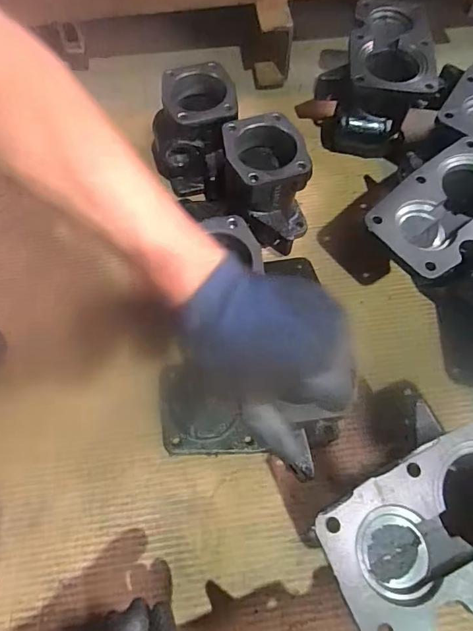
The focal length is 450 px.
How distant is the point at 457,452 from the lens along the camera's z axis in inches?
14.55

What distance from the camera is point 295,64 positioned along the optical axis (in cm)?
74.0

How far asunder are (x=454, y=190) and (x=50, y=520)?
23.19 inches

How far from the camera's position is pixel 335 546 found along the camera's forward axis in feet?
1.13

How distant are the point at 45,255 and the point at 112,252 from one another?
9.3 cm

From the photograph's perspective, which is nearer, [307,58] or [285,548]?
[285,548]

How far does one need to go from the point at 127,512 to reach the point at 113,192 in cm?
34.0

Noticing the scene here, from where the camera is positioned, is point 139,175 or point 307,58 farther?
point 307,58

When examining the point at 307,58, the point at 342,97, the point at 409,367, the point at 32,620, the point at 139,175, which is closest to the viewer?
the point at 139,175

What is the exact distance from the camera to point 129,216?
0.939 ft

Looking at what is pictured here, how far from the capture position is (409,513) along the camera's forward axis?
36.0 cm

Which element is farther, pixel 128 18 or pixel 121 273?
pixel 128 18

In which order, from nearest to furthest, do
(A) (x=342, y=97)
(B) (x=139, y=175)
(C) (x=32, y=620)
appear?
1. (B) (x=139, y=175)
2. (C) (x=32, y=620)
3. (A) (x=342, y=97)

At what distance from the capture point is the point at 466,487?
45.3 cm

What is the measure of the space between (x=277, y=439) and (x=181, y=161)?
404mm

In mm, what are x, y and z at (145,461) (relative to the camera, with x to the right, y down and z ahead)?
(-98, 154, 489)

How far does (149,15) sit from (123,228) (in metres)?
0.56

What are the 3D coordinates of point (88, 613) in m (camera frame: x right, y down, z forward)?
(-0.137, 0.272, 0.430)

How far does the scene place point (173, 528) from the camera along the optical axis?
466mm

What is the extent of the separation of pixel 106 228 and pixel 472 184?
0.47 meters

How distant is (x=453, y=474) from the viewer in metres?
0.46

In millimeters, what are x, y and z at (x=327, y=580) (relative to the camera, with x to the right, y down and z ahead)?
(84, 246, 445)

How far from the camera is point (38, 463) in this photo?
0.48 metres
